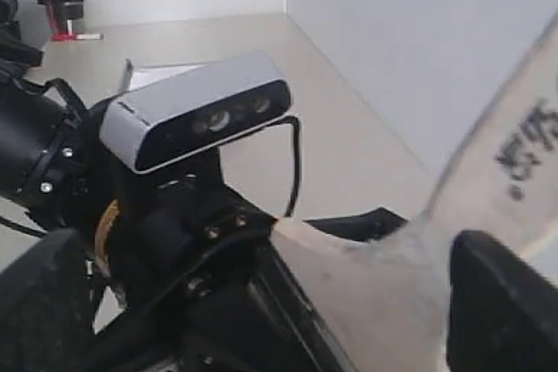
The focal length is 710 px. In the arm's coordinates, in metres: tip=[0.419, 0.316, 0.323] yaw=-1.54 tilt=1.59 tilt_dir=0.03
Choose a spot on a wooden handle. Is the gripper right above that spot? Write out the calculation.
Wooden handle: pixel (534, 135)
Going straight down, the gripper lands: below the image
Gap right in the image ≈ 0.051 m
Gap up in the image ≈ 0.015 m
Image right, in the arm's axes = (cos(yaw), sin(yaw)) = (cos(-1.54), sin(-1.54)) = (0.031, -1.000)
Image up, in the arm's axes = (-sin(yaw), cos(yaw)) = (1.000, 0.031)
Move = gap right × image right + gap up × image up = 0.051 × (0.031, -1.000) + 0.015 × (1.000, 0.031) = (0.017, -0.051) m
Goal = tip + move = (0.419, 0.316) + (0.017, -0.051) = (0.436, 0.265) m
Length of the move = √(0.017² + (-0.051)²) = 0.054 m
Lined up (within 0.02 m)? 0.054 ≥ 0.02, so no
